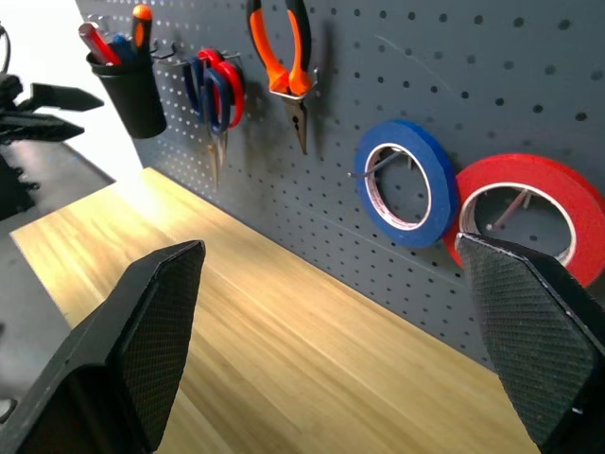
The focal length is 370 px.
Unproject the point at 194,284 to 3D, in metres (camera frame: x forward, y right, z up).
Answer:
(0.095, -0.026, -0.015)

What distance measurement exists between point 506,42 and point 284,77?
0.175m

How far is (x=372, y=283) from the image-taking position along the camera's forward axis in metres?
0.464

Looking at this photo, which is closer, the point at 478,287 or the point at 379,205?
the point at 478,287

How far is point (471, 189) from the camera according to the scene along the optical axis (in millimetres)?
274

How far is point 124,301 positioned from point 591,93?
25.6cm

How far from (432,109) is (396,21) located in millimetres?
67

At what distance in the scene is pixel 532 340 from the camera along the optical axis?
0.236 feet

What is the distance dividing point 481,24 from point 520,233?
0.150 metres

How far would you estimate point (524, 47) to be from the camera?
216mm

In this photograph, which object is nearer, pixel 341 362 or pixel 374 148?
pixel 374 148

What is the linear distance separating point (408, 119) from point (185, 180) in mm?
520

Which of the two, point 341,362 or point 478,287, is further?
point 341,362

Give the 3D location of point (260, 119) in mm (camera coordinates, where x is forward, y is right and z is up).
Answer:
(435, -43, 126)

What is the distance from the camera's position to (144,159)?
825mm

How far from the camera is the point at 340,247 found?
1.540 feet

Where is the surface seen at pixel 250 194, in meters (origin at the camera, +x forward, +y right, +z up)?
(0.555, -0.068, 0.048)

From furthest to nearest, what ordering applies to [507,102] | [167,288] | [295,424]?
[295,424] → [507,102] → [167,288]

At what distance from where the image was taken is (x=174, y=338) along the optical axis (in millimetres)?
79

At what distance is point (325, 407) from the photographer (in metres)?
0.384

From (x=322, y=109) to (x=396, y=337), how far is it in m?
0.275

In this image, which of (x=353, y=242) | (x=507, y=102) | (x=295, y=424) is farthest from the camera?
(x=353, y=242)

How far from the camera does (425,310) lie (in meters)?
0.424
